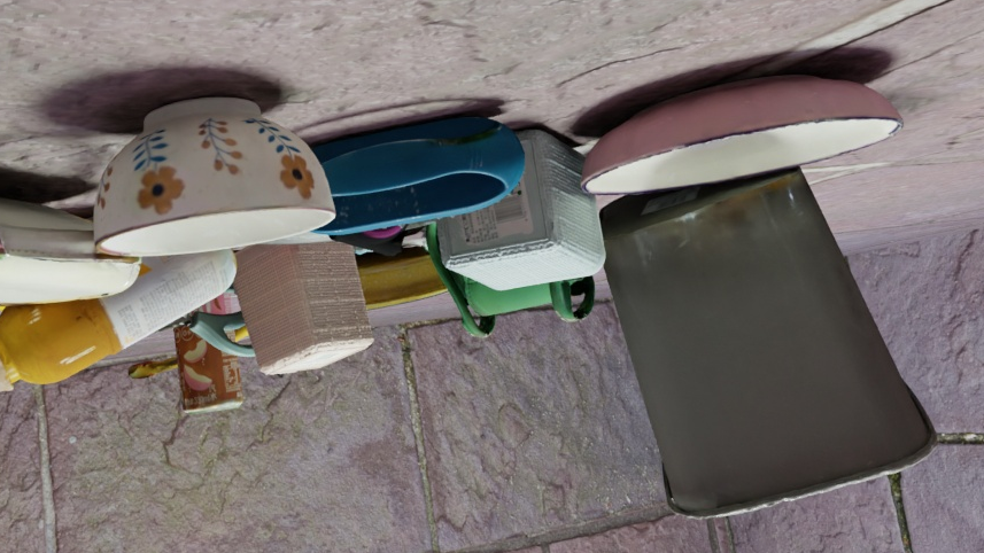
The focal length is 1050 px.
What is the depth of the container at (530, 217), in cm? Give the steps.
Edge pixels: (437, 222), (600, 222)
Actual span across the line of sight ≈ 10.8 cm
Span in the image = 600 - 437 = 163 px
Depth = focal length · actual span / span in the image = 1050 · 10.8 / 163 = 69.6 cm
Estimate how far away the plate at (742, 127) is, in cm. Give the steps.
Edge pixels: (581, 174), (895, 107)
Actual span across the line of sight ≈ 20.1 cm
Span in the image = √((895 - 581)² + (174 - 107)²) = 321 px
Depth = focal length · actual span / span in the image = 1050 · 20.1 / 321 = 65.7 cm
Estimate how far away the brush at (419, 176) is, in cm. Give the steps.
Edge pixels: (330, 189), (524, 153)
Actual span across the line of sight ≈ 11.1 cm
Span in the image = √((524 - 330)² + (189 - 153)²) = 197 px
Depth = focal length · actual span / span in the image = 1050 · 11.1 / 197 = 59.2 cm
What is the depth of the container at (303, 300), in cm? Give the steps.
Edge pixels: (288, 244), (317, 369)
Actual span across the line of sight ≈ 11.4 cm
Span in the image = √((317 - 288)² + (369 - 244)²) = 128 px
Depth = focal length · actual span / span in the image = 1050 · 11.4 / 128 = 93.5 cm
